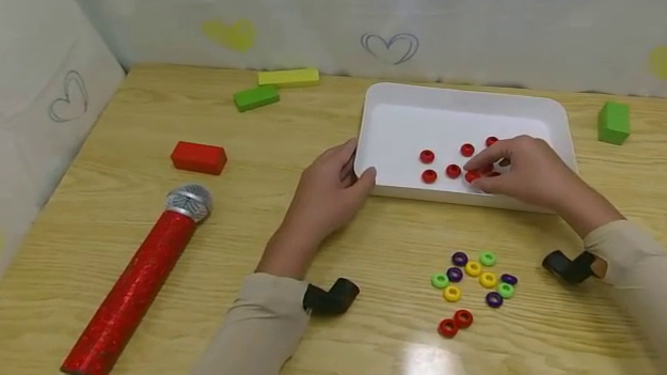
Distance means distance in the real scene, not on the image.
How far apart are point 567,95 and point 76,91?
2.284 feet

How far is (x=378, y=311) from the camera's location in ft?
1.763

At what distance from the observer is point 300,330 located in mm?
491

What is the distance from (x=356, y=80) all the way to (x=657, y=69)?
0.437m

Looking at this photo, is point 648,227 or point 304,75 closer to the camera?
point 648,227

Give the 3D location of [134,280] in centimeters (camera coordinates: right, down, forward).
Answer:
(-20.0, 10.2, 52.6)

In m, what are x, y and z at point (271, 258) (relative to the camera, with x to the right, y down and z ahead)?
(-0.062, 0.078, 0.519)

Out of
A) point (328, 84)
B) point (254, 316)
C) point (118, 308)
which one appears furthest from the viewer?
point (328, 84)

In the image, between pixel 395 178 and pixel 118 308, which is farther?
pixel 395 178

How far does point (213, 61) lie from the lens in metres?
0.735

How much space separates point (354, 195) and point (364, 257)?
8.4 centimetres

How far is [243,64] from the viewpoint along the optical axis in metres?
0.742

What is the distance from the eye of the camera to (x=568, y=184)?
499mm

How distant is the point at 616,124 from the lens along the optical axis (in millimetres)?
646

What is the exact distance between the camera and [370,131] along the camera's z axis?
2.125 feet

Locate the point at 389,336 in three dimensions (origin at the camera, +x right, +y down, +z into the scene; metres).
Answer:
(0.057, 0.165, 0.524)

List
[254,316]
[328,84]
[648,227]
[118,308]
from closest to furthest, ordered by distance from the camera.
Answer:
[254,316] → [118,308] → [648,227] → [328,84]

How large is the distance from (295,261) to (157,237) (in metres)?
0.153

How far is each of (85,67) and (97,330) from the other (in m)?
0.373

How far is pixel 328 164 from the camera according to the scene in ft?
1.836

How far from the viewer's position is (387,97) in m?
0.650

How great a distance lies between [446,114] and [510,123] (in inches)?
3.64

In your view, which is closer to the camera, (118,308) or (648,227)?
(118,308)
